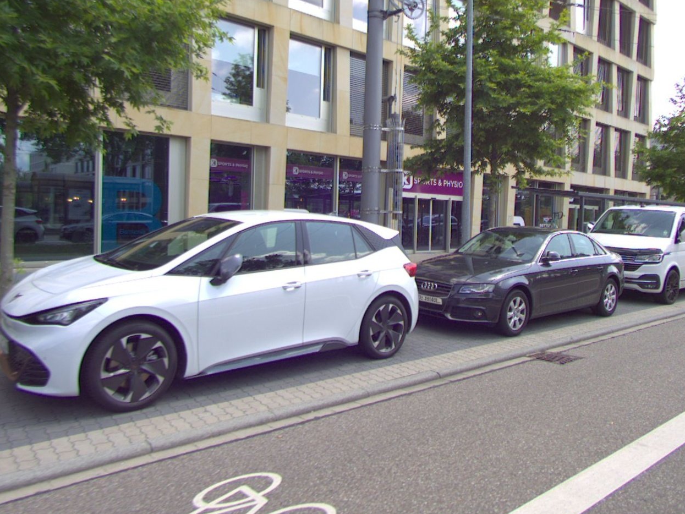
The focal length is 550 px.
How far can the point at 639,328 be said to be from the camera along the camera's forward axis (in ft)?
27.6

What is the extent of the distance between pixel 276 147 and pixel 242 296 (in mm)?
13110

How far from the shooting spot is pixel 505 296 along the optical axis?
7.24 m

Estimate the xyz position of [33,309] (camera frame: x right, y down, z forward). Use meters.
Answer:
(-2.32, 0.37, 4.13)

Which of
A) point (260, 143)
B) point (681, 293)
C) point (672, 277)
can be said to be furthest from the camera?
point (260, 143)

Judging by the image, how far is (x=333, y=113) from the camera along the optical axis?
1898 centimetres

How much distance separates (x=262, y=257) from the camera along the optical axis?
233 inches

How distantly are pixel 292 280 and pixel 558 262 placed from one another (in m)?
4.71

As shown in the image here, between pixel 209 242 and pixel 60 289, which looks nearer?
pixel 60 289

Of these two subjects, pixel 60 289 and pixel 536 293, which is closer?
pixel 60 289

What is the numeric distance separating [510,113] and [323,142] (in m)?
6.56

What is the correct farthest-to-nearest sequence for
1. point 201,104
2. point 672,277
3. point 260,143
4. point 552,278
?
point 260,143 > point 201,104 > point 672,277 > point 552,278

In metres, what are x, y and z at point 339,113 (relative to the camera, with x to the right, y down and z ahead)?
(-0.10, -4.87, 18.97)

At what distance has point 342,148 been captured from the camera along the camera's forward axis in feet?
62.8

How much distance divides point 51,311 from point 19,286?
869 mm

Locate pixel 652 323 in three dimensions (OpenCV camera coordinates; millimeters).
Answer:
(4998, 1033, 8856)

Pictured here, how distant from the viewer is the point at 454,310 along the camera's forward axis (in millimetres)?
7350

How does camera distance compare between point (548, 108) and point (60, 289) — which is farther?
point (548, 108)

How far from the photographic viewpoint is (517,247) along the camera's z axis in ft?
31.5

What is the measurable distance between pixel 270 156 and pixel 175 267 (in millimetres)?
13195

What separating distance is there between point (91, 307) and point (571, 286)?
6768mm

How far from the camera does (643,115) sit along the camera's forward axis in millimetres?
35852

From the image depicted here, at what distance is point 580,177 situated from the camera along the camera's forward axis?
99.4 feet
